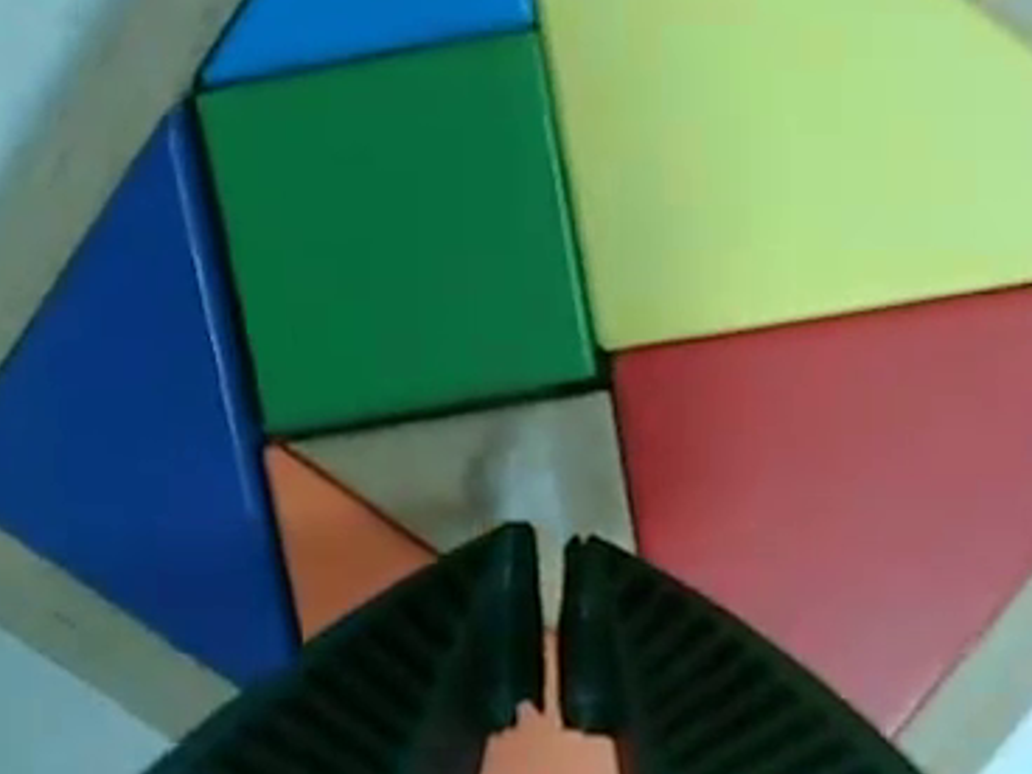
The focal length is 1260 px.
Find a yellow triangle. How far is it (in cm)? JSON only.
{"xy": [806, 133], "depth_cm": 12.7}
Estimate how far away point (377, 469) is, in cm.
13.6
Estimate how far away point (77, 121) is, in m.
0.13
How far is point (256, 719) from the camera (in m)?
0.10
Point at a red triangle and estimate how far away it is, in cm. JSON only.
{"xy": [856, 480], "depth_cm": 13.5}
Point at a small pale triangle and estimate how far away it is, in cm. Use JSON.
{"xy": [464, 475], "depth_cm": 13.7}
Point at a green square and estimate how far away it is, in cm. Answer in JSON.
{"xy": [388, 186], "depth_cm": 12.9}
